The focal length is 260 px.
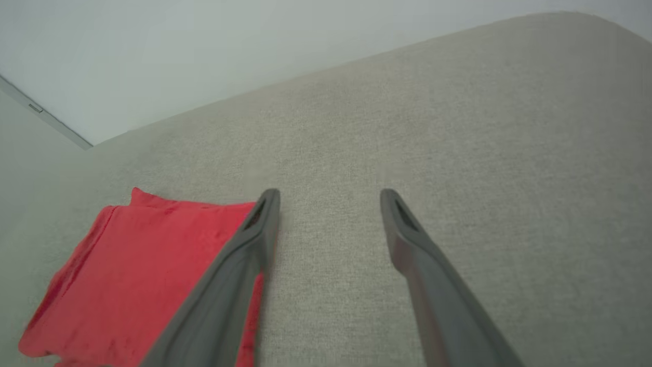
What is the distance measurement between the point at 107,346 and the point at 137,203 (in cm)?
16.2

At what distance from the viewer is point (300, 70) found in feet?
2.068

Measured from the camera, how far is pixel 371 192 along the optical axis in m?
0.228

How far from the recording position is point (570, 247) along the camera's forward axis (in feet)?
0.527

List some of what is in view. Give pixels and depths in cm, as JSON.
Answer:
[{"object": "garment", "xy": [150, 267], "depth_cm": 23.2}]

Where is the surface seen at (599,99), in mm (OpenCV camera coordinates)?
(251, -77, 219)

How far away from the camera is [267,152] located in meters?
0.312

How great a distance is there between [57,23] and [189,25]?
350mm

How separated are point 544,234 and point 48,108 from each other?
51.01 inches

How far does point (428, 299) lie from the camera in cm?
6.4

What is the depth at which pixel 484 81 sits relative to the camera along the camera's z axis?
0.274 meters

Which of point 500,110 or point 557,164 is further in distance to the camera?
point 500,110

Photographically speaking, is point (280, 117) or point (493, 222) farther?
point (280, 117)

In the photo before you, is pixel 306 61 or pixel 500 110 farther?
pixel 306 61

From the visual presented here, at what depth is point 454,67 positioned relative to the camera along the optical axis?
0.308 m

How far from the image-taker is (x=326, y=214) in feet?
0.750

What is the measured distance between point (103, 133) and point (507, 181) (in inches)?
46.31

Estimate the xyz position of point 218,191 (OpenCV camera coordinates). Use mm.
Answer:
(-126, 9, 295)
